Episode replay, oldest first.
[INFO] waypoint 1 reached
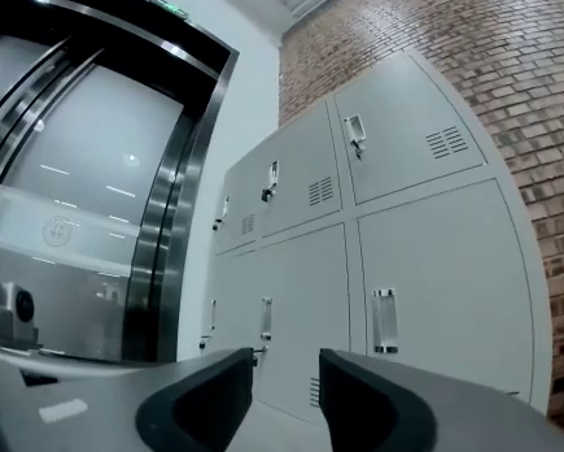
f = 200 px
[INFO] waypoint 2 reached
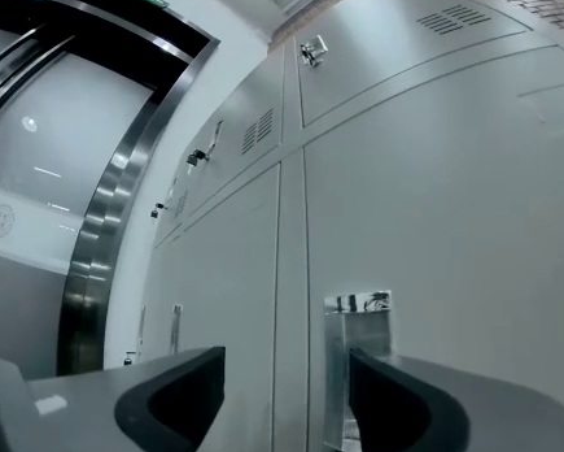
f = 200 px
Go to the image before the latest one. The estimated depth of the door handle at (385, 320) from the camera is 27 centimeters.
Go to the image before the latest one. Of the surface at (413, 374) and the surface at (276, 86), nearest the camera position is the surface at (413, 374).
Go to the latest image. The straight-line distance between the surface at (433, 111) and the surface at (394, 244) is 10 centimeters.
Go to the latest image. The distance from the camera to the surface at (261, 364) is 13 centimeters.
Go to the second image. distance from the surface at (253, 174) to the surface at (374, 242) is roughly 18 centimeters
